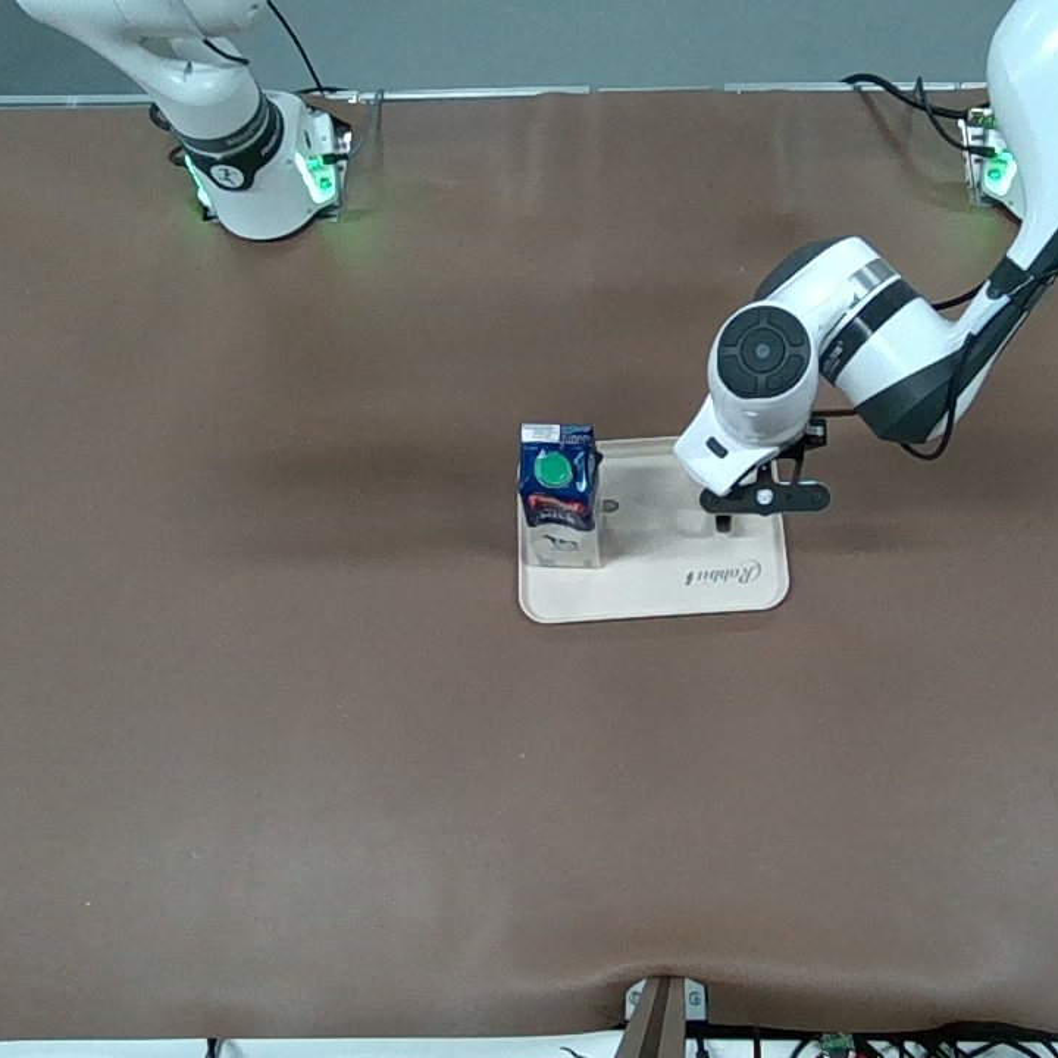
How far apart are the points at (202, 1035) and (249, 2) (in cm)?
102.0
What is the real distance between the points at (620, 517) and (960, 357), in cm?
51.4
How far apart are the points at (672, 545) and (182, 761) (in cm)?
58.6
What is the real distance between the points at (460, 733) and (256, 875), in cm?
24.8
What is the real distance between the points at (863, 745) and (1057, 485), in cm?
39.2
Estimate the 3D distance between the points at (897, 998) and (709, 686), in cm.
35.5
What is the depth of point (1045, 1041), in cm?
93.8
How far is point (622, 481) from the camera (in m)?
1.156
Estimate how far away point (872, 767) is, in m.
1.029
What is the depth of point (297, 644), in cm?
109.4
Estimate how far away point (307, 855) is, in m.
1.013
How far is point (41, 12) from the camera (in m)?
0.963
